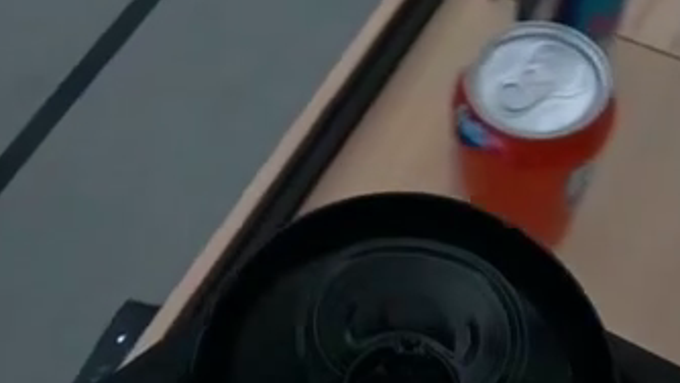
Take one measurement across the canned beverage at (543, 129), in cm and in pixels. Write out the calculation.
Actual span: about 6.0 cm
Endpoints: (456, 90), (597, 154)
Apparent span = sqrt((597 - 456)^2 + (154 - 90)^2) = 155 px
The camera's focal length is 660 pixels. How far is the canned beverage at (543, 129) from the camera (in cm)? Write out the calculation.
Depth = focal length * actual span / apparent span = 660 * 6.0 / 155 = 25.5 cm
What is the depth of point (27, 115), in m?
1.641
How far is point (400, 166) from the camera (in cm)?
38.5
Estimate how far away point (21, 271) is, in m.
1.452
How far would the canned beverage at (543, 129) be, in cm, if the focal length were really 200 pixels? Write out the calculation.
Depth = focal length * actual span / apparent span = 200 * 6.0 / 155 = 7.7 cm
